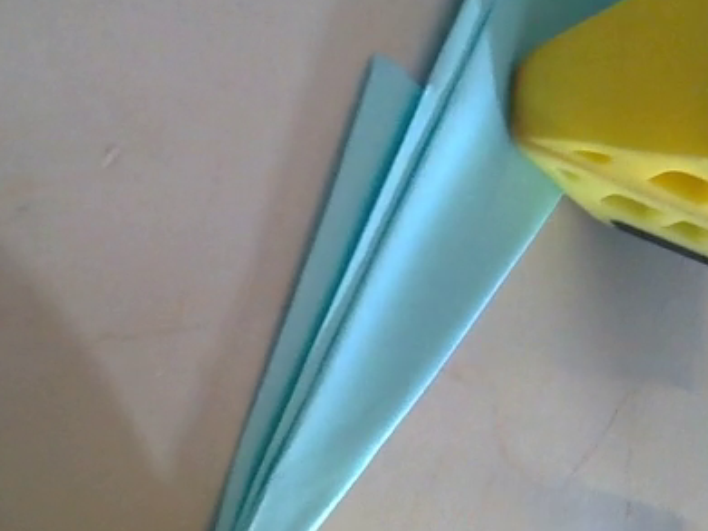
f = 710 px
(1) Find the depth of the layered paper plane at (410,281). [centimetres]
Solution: 11.3 centimetres.
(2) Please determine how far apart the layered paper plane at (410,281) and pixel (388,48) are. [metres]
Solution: 0.034 metres.
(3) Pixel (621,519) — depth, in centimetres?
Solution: 19.8 centimetres.
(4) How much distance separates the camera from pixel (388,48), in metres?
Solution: 0.105 metres.
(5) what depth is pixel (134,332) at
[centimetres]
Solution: 7.5 centimetres.
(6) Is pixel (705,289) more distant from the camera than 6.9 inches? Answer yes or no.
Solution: Yes.
